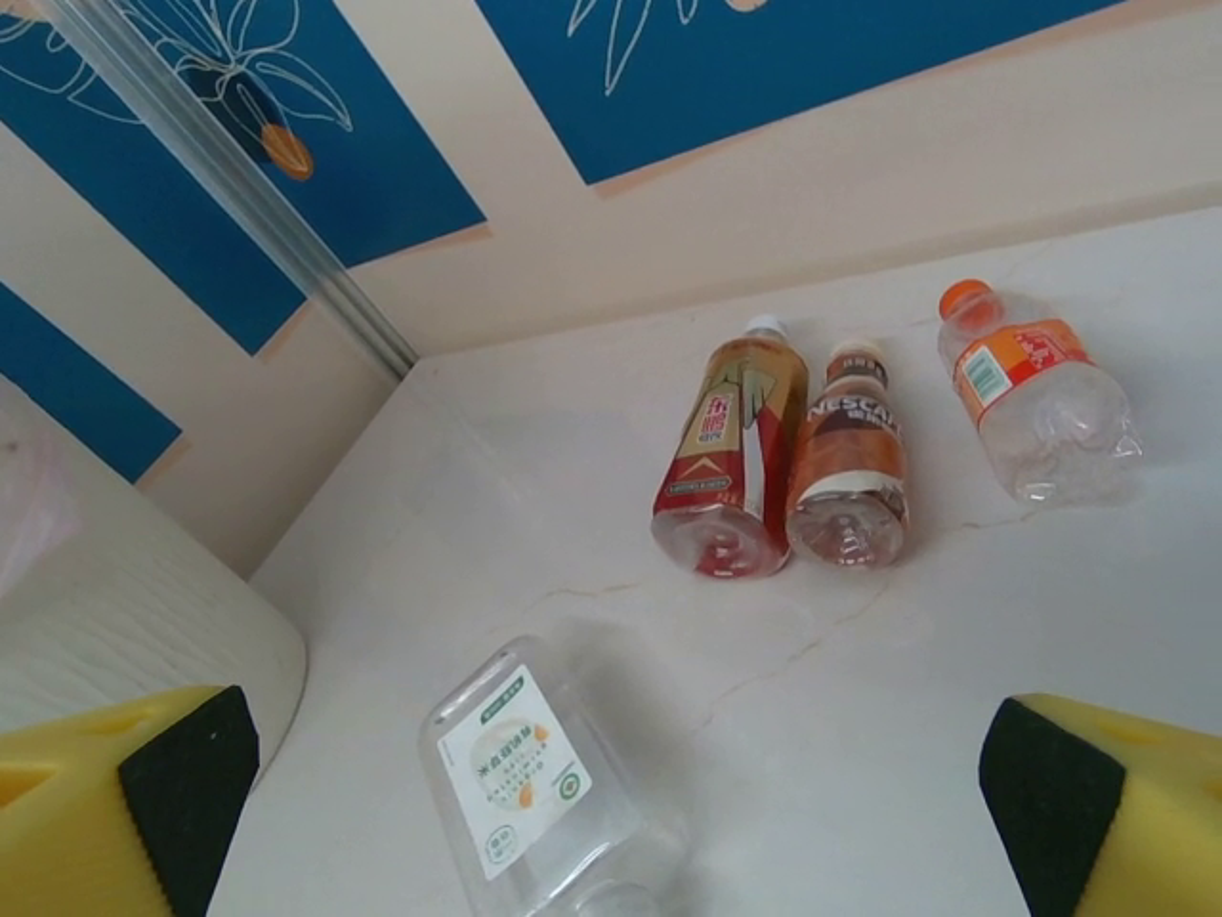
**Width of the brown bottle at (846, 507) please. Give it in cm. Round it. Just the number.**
5

